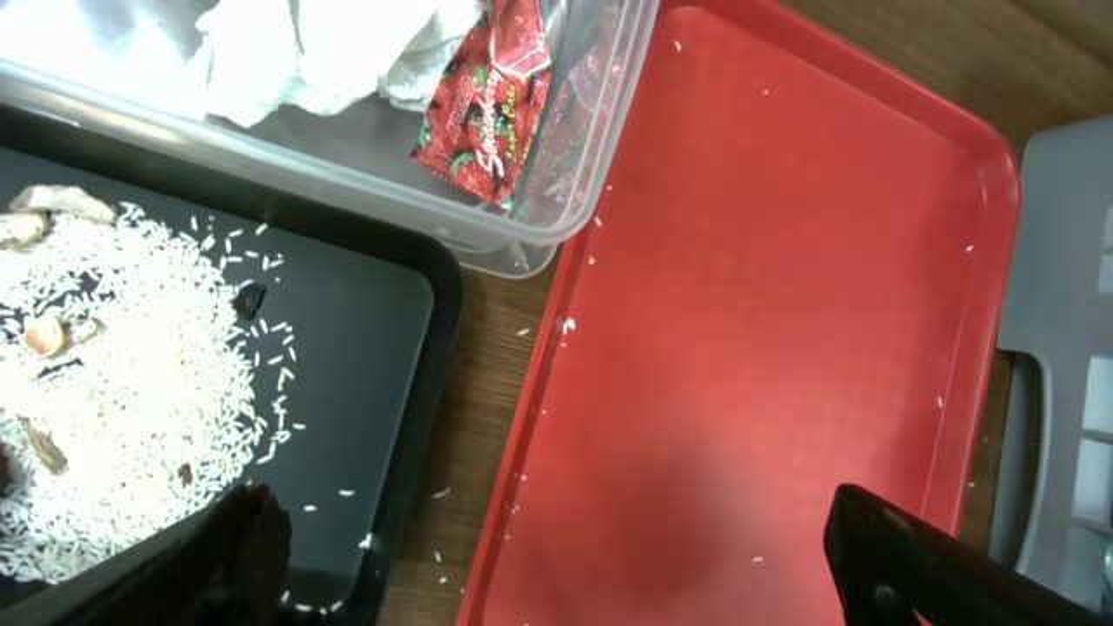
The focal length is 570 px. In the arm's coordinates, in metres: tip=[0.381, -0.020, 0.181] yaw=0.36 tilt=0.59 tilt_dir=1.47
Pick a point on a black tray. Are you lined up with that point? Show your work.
Black tray: at (348, 348)
Spot straight below the gripper: (445, 407)
Offset right in the image ≈ -0.046 m
Offset up in the image ≈ 0.029 m
Image right, in the arm's axes = (cos(yaw), sin(yaw)) = (cos(0.36), sin(0.36)) = (0.936, 0.352)
Image up, in the arm's axes = (-sin(yaw), cos(yaw)) = (-0.352, 0.936)
Move = offset right * image right + offset up * image up = -0.046 * (0.936, 0.352) + 0.029 * (-0.352, 0.936) = (-0.053, 0.011) m
Goal = tip + move = (0.381, -0.020) + (-0.053, 0.011) = (0.328, -0.009) m
Length of the move = sqrt((-0.053)^2 + 0.011^2) = 0.054 m
Lined up (within 0.02 m)? 0.054 >= 0.02, so no
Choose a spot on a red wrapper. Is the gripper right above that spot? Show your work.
Red wrapper: at (487, 113)
Spot straight below the gripper: (445, 407)
Offset right in the image ≈ 0.015 m
Offset up in the image ≈ 0.142 m
Image right, in the arm's axes = (cos(yaw), sin(yaw)) = (cos(0.36), sin(0.36)) = (0.936, 0.352)
Image up, in the arm's axes = (-sin(yaw), cos(yaw)) = (-0.352, 0.936)
Move = offset right * image right + offset up * image up = 0.015 * (0.936, 0.352) + 0.142 * (-0.352, 0.936) = (-0.036, 0.138) m
Goal = tip + move = (0.381, -0.020) + (-0.036, 0.138) = (0.345, 0.118) m
Length of the move = sqrt((-0.036)^2 + 0.138^2) = 0.143 m
Lined up (within 0.02 m)? 0.143 >= 0.02, so no
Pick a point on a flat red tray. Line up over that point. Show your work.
Flat red tray: at (785, 313)
Spot straight below the gripper: (445, 407)
Offset right in the image ≈ 0.198 m
Offset up in the image ≈ 0.052 m
Image right, in the arm's axes = (cos(yaw), sin(yaw)) = (cos(0.36), sin(0.36)) = (0.936, 0.352)
Image up, in the arm's axes = (-sin(yaw), cos(yaw)) = (-0.352, 0.936)
Move = offset right * image right + offset up * image up = 0.198 * (0.936, 0.352) + 0.052 * (-0.352, 0.936) = (0.167, 0.118) m
Goal = tip + move = (0.381, -0.020) + (0.167, 0.118) = (0.548, 0.098) m
Length of the move = sqrt(0.167^2 + 0.118^2) = 0.204 m
Already lined up (within 0.02 m)? 0.204 >= 0.02, so no
